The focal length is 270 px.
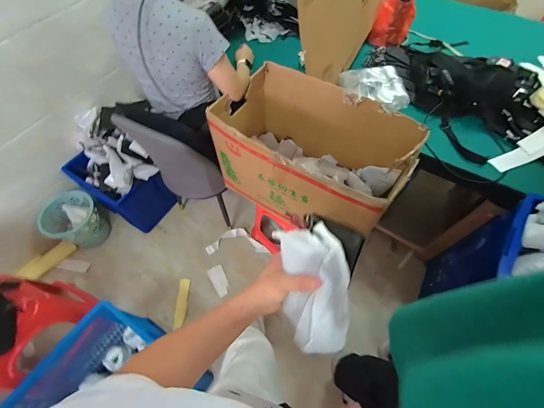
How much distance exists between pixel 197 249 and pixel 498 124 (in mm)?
1463

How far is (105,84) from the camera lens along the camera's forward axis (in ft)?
4.163

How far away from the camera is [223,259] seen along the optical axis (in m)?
1.481

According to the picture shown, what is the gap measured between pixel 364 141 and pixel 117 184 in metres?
1.121

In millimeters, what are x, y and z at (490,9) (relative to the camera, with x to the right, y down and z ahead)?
(1350, -1200, 1652)

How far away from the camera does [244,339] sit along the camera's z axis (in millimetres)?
827

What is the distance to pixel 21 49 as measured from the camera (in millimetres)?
1020

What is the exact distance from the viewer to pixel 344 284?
0.359m

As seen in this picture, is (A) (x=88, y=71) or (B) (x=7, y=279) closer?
(B) (x=7, y=279)

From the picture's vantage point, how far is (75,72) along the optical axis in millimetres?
1188

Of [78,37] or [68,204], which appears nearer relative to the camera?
[78,37]

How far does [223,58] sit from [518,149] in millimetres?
1072

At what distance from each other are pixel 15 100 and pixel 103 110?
317 mm

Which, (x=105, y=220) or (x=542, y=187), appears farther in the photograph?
(x=105, y=220)

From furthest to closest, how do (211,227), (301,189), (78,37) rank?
(211,227) → (78,37) → (301,189)

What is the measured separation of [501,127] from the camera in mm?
979

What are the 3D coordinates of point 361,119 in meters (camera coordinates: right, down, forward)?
(0.336, -0.320, 1.006)

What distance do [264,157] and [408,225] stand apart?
1.567 m

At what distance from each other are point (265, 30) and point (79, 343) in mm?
1599

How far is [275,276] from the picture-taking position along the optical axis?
15.59 inches

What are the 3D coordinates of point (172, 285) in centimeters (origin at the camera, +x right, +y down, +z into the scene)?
(-51.6, 42.6, 138.8)

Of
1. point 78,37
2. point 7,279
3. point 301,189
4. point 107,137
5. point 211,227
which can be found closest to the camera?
point 301,189

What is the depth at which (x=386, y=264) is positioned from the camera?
1.506 m
